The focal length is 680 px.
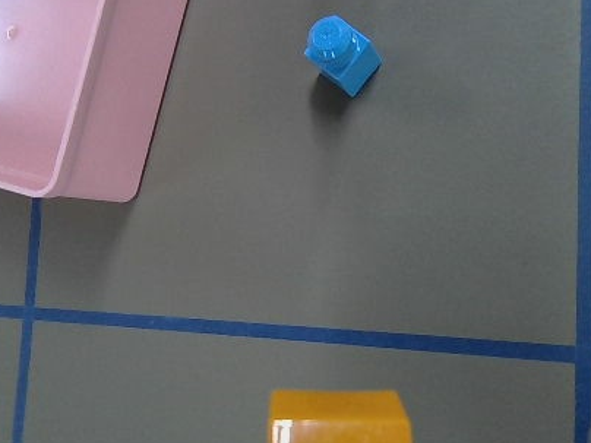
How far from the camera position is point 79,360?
1.632ft

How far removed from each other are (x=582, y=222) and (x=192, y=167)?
0.853ft

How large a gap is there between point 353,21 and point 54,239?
0.275m

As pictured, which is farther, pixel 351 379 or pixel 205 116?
pixel 205 116

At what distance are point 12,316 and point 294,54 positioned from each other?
0.294m

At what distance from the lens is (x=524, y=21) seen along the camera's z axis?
422 millimetres

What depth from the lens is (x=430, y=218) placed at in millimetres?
426

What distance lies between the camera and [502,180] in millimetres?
415

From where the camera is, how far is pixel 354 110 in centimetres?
45.1

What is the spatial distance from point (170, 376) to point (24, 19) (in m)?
0.314

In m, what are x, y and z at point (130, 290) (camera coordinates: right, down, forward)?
(-0.120, 0.050, 0.490)

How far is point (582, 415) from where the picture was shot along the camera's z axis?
0.387 meters

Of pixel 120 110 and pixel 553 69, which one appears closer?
pixel 553 69

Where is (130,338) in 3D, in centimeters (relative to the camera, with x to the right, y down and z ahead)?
(-11.8, 8.4, 48.6)

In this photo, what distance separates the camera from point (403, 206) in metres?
0.433

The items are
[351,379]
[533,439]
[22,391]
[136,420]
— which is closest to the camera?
[533,439]

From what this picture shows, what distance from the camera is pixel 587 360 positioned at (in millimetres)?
389

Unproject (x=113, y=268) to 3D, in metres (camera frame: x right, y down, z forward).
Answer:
(-0.134, 0.035, 0.497)

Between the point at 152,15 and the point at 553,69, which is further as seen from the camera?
the point at 152,15

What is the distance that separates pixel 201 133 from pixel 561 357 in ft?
0.913

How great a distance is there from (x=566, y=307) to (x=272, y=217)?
19.2cm

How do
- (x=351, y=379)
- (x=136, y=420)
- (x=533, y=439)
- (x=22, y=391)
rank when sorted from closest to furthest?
(x=533, y=439), (x=351, y=379), (x=136, y=420), (x=22, y=391)

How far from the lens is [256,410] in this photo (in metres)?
0.449
